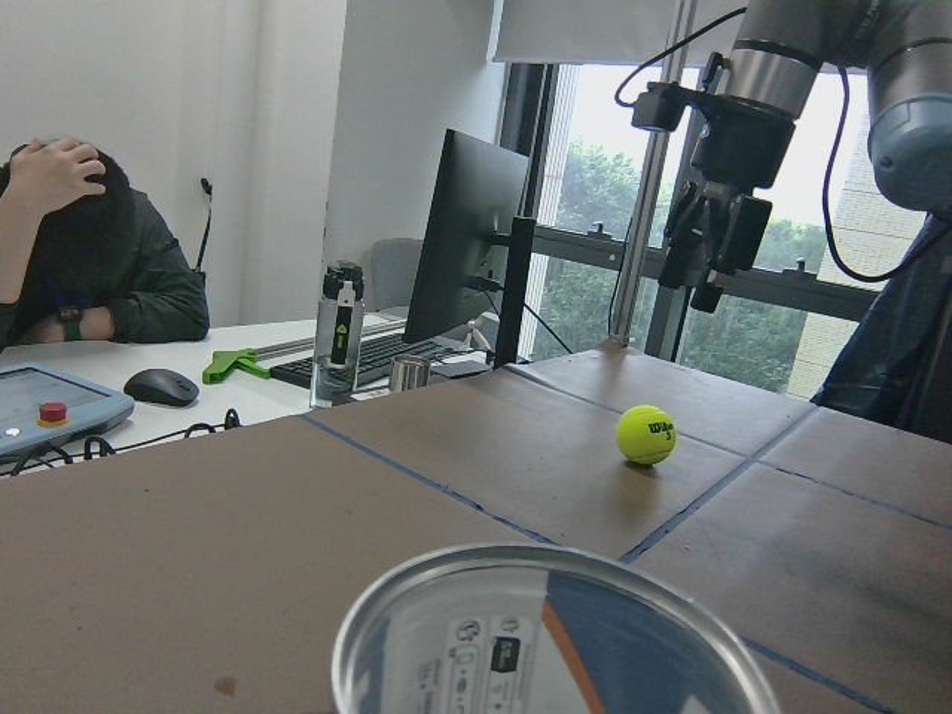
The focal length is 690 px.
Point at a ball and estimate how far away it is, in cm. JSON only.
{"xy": [646, 435], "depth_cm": 76.7}
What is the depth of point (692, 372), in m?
1.291
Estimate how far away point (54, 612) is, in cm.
41.7
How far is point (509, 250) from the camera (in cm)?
121.2
